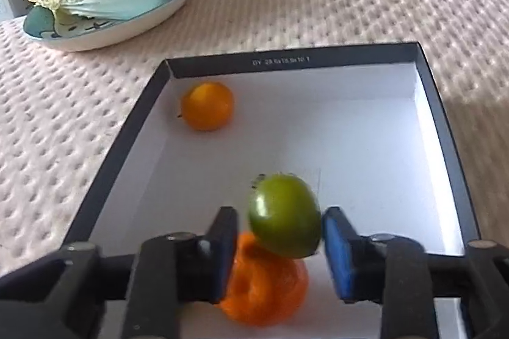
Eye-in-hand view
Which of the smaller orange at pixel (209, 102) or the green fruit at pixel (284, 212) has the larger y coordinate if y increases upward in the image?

the smaller orange

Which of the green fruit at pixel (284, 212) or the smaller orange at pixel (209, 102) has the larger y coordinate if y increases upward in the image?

the smaller orange

